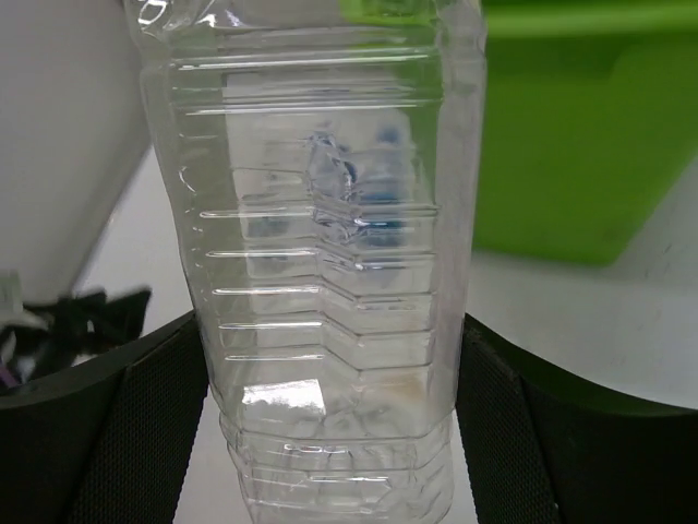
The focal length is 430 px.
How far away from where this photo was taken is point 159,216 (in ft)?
2.736

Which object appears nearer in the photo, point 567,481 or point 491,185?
point 567,481

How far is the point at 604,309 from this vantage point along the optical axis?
1.723 ft

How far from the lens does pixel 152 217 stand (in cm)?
83.9

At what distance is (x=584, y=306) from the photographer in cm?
53.4

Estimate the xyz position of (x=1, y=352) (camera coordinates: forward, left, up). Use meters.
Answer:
(0.435, 0.358, -0.086)

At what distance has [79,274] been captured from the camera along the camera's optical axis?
87.7 cm

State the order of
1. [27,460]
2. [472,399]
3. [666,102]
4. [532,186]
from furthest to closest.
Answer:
[532,186], [666,102], [472,399], [27,460]

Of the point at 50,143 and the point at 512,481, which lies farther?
the point at 50,143

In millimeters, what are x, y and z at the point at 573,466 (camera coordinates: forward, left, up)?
(65, -34, -30)

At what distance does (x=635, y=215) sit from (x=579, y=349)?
0.183 metres

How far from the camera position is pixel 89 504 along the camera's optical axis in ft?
0.257

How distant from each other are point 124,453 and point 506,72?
0.302 m

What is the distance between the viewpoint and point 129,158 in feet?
3.152

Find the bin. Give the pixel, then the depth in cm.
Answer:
(589, 143), 33.0 cm

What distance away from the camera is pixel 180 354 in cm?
11.6

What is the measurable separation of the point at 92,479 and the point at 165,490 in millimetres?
36

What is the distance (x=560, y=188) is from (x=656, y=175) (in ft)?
0.244
